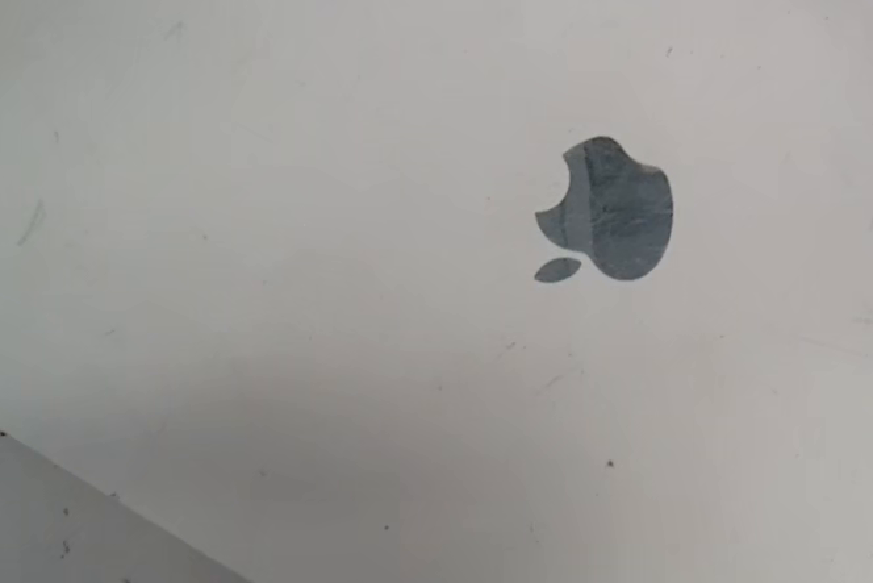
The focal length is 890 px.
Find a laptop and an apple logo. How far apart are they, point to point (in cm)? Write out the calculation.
Laptop: at (414, 162), depth ≈ 20.0 cm
Apple logo: at (608, 223), depth ≈ 20.4 cm
Difference in the image plane ≈ 4.5 cm
Depth difference = 20.4 - 20.0 = 0.4 cm
Total distance = sqrt(difference in the image plane^2 + depth difference^2) = sqrt(4.5^2 + 0.4^2) = 4.5 cm
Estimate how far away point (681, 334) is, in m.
0.202
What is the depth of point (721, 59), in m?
0.218
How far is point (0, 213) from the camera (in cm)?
18.3
